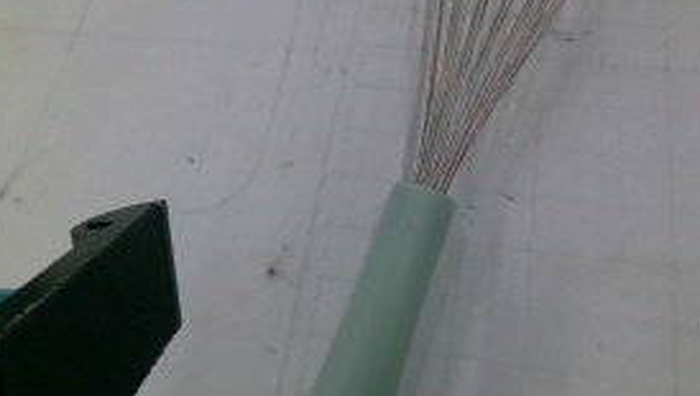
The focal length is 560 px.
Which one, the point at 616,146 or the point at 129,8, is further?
the point at 129,8

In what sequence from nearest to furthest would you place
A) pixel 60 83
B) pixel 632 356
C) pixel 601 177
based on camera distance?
pixel 632 356, pixel 601 177, pixel 60 83

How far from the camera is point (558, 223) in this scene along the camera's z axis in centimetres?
19.2

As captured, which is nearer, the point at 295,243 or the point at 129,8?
the point at 295,243

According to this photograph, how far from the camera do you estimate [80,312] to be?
7.0cm

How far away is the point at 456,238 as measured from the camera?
7.71 inches

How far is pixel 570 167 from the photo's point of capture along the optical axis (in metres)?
0.20

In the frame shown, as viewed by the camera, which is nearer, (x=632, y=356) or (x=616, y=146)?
(x=632, y=356)

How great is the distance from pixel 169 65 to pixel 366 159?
0.10m

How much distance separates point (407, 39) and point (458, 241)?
0.09 metres

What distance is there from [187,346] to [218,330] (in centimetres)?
1.2

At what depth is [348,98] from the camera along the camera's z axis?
22.2 centimetres

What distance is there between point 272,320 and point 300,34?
4.72 inches

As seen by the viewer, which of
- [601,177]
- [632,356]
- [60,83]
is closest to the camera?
[632,356]

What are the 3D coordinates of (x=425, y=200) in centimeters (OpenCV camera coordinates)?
(2.4, 0.1, 17.7)

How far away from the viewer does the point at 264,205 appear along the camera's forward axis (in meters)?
0.21

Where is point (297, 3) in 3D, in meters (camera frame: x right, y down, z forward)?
(-0.022, -0.085, 0.243)

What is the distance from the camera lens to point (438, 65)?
222 mm

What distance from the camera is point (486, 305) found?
0.19 m

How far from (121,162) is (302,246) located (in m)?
0.08

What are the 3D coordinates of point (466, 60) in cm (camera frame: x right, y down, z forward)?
(4.7, -5.6, 22.1)

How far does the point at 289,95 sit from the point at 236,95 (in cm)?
2.3

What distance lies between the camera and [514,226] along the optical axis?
19.4 centimetres
